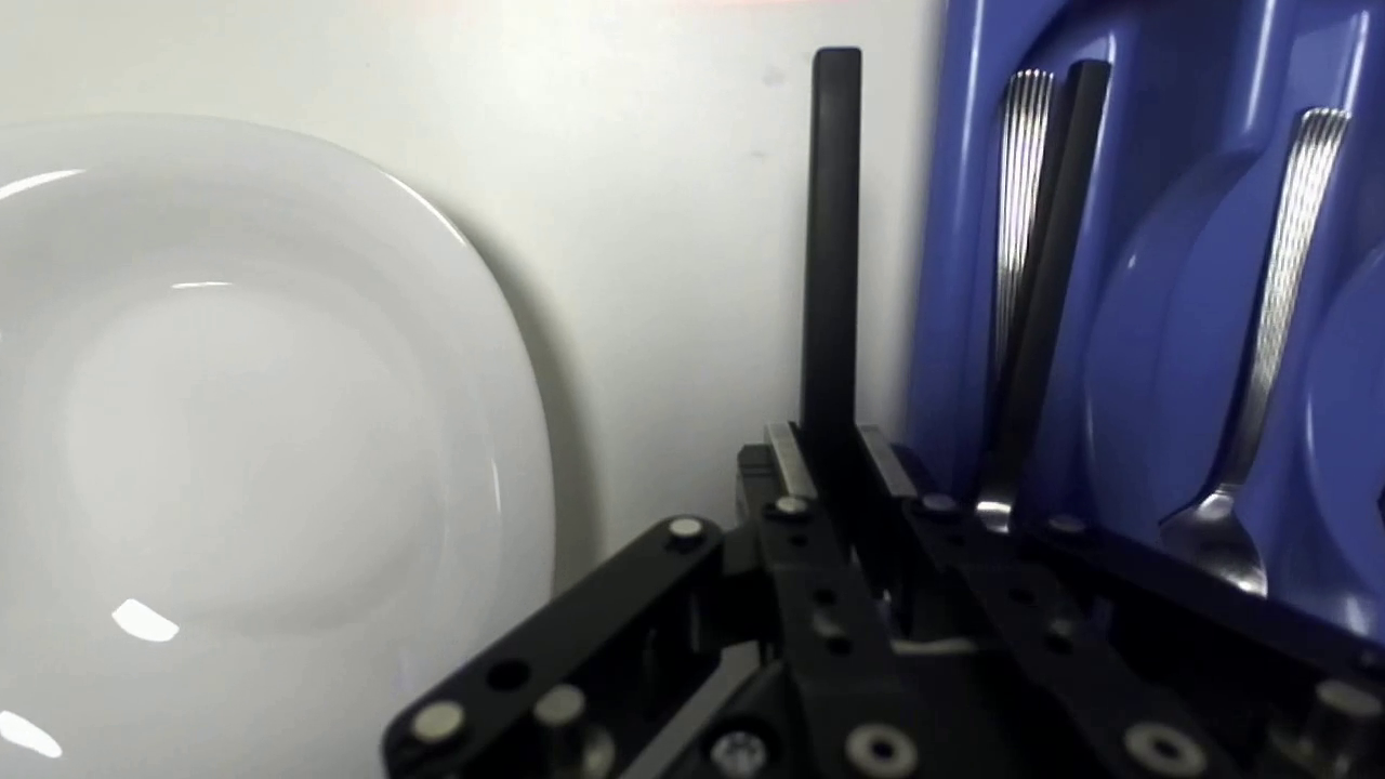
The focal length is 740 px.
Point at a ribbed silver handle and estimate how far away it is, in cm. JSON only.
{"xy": [1016, 205], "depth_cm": 21.6}
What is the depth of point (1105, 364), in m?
0.228
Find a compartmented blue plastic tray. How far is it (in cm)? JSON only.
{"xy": [953, 250], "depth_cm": 18.4}
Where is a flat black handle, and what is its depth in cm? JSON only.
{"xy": [833, 237], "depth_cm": 16.6}
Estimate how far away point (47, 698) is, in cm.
24.3
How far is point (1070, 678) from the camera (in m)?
0.079
